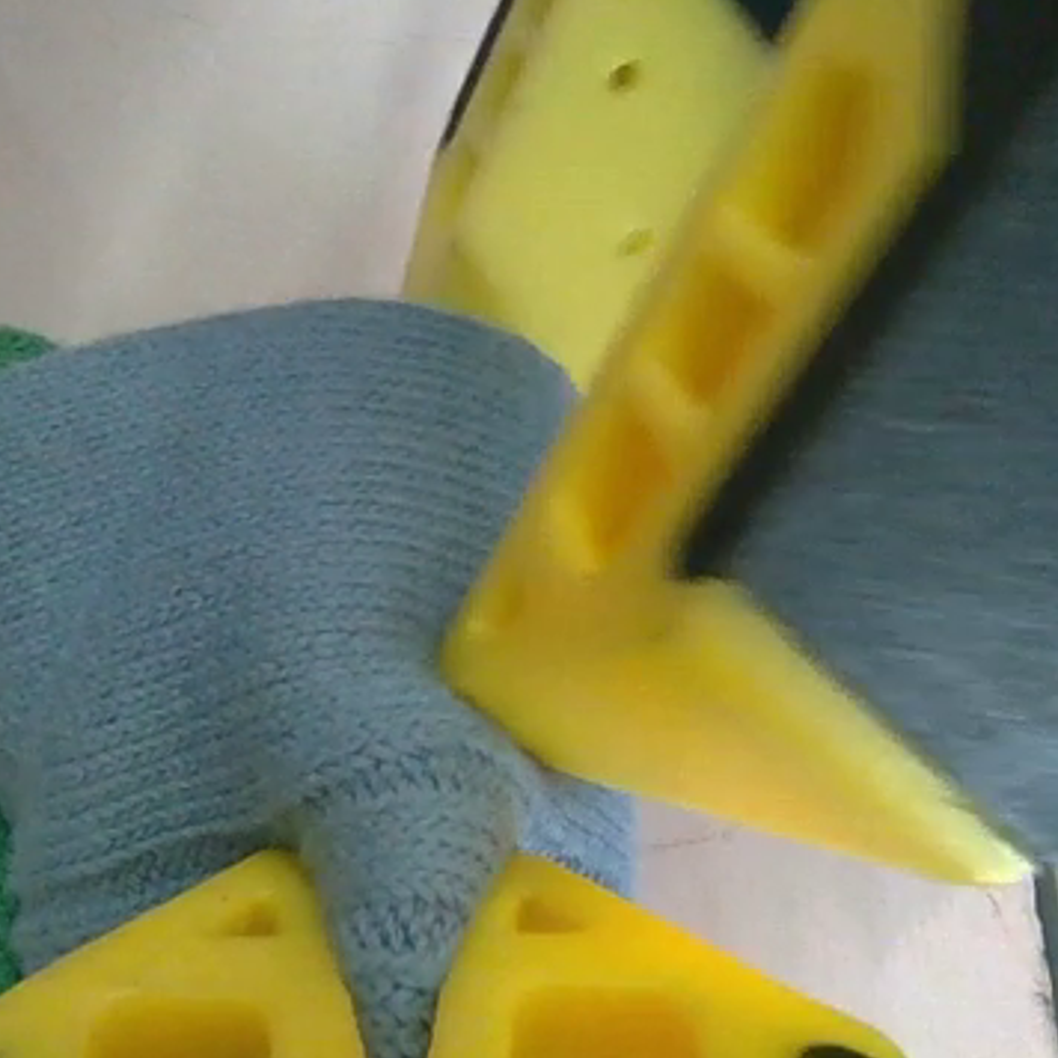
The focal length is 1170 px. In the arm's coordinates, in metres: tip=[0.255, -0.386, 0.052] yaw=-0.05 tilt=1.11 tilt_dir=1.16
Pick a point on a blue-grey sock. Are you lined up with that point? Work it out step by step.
Blue-grey sock: at (188, 554)
Where the gripper would land if lowered vertically: (401, 926)
Error right in the image ≈ -0.021 m
Error up in the image ≈ 0.027 m
Image right, in the arm's axes = (cos(yaw), sin(yaw)) = (cos(-0.05), sin(-0.05)) = (0.999, -0.050)
Image up, in the arm's axes = (-sin(yaw), cos(yaw)) = (0.050, 0.999)
Move = error right · image right + error up · image up = -0.021 · (0.999, -0.050) + 0.027 · (0.050, 0.999) = (-0.020, 0.028) m
Goal = tip + move = (0.255, -0.386) + (-0.020, 0.028) = (0.235, -0.358) m
Distance to move = √((-0.020)² + 0.028²) = 0.034 m
Lined up (within 0.02 m)? 0.034 ≥ 0.02, so no
